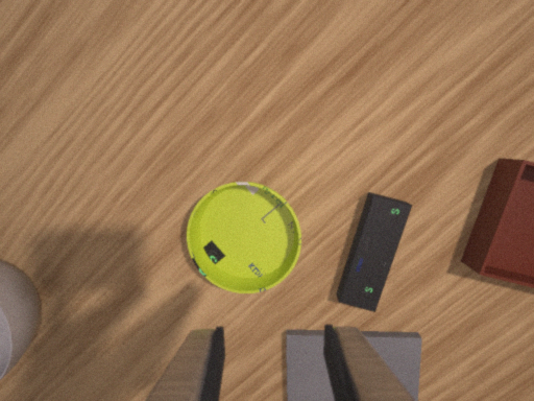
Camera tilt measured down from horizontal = 79°
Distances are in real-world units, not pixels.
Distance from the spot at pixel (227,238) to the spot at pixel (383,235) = 5 inches
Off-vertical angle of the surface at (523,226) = 90°
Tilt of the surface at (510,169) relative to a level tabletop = 90°
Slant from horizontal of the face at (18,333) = 85°
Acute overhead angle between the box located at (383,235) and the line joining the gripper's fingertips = 75°
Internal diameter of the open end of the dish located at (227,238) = 3 inches
